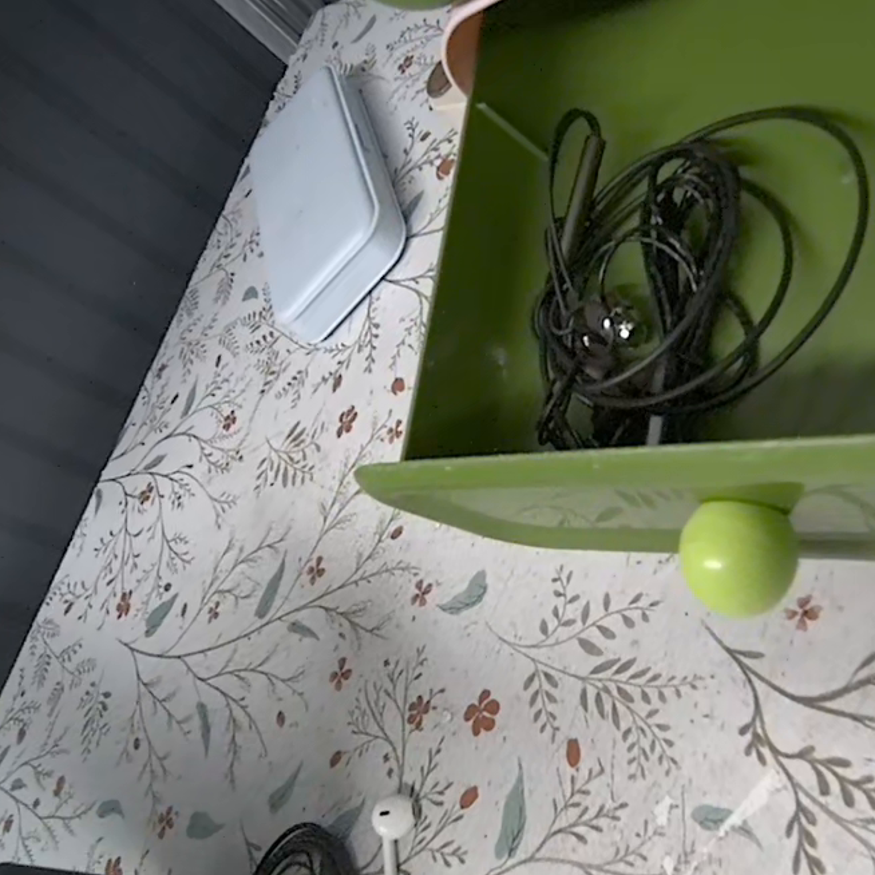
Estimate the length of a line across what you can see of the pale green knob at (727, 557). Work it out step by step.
Actual span ≈ 2.3 cm
Edge pixels: (678, 557), (796, 557)
Span in pixels = 796 - 678 = 118 px
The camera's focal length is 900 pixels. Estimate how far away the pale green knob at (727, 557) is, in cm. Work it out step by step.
Depth = focal length × actual span / span in pixels = 900 × 2.3 / 118 = 17.5 cm
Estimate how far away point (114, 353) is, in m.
0.710
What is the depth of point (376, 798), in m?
0.368
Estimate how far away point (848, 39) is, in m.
0.224
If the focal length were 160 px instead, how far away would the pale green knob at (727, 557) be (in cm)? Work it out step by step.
Depth = focal length × actual span / span in pixels = 160 × 2.3 / 118 = 3.1 cm
